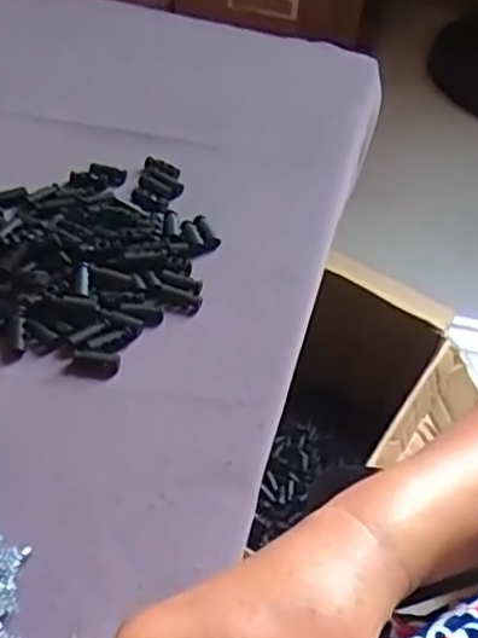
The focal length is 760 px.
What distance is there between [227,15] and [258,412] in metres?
1.563

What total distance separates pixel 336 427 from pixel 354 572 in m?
0.782

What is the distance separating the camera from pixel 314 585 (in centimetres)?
23.9

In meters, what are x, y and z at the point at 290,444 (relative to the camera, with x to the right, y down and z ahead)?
(0.061, 0.148, 0.885)

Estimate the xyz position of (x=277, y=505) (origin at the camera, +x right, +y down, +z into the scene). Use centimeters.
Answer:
(4.2, 20.5, 81.7)

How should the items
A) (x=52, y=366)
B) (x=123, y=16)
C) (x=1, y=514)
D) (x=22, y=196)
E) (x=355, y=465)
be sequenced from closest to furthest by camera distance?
(x=1, y=514) < (x=52, y=366) < (x=22, y=196) < (x=123, y=16) < (x=355, y=465)

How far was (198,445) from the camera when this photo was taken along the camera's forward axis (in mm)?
373

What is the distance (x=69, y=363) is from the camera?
0.397 metres

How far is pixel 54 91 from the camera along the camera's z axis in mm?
706

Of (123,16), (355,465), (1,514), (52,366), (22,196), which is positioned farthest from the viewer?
(355,465)

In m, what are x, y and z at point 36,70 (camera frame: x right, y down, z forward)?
(-0.185, -0.226, 0.706)

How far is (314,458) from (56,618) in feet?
1.940

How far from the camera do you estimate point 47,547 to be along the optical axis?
0.329 meters

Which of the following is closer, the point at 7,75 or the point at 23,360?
the point at 23,360

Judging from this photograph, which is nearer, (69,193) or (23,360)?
(23,360)

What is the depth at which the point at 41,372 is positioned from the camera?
1.299ft

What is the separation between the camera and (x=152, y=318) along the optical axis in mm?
425

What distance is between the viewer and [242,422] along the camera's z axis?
1.257 feet

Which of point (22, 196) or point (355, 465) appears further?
point (355, 465)

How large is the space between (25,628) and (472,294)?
4.624 feet

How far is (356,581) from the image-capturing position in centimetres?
24.2

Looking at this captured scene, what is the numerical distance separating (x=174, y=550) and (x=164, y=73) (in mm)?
462

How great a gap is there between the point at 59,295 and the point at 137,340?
4.8 centimetres
